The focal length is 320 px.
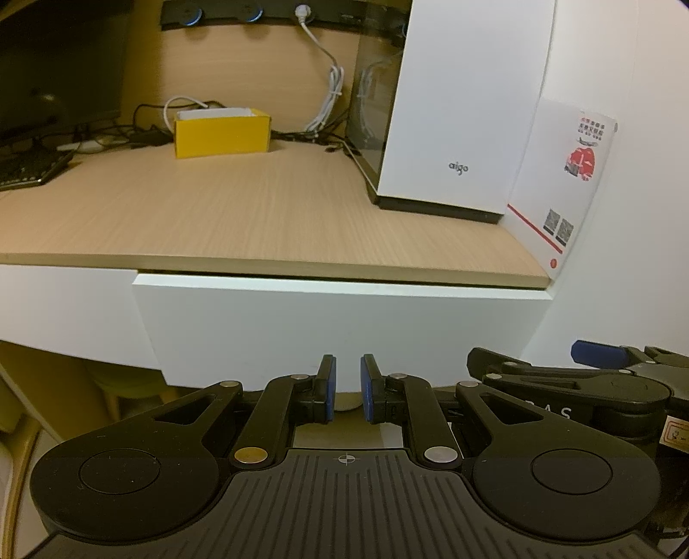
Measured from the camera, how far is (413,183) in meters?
0.398

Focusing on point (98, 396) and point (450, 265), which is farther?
point (98, 396)

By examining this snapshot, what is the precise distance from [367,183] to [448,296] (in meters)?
0.237

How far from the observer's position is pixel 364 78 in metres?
0.493

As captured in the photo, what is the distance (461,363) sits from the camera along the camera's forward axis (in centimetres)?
39.0

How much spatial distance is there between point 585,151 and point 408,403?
1.189 ft

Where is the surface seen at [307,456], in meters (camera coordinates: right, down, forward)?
(-0.009, 0.035, 0.061)

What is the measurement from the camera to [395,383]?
9.9cm

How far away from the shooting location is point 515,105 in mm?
340

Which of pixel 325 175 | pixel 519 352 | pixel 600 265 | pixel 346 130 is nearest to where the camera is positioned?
pixel 600 265

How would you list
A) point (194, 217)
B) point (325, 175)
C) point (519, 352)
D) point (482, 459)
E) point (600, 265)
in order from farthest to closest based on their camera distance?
1. point (325, 175)
2. point (519, 352)
3. point (194, 217)
4. point (600, 265)
5. point (482, 459)

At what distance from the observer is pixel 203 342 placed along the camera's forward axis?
0.323m

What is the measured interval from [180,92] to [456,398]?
83.6 centimetres

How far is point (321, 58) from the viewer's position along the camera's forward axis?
0.611 m

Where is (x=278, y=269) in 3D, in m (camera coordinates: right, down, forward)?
(-0.066, -0.016, 0.292)

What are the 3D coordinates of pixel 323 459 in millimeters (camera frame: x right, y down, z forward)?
(-6, 36, 60)

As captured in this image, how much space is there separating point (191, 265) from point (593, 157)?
429mm

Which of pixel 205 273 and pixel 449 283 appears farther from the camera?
pixel 449 283

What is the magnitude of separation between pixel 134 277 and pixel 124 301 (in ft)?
0.126

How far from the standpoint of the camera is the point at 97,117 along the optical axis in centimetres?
47.6

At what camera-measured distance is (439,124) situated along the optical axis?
0.353 meters

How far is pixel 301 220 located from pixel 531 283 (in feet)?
0.917
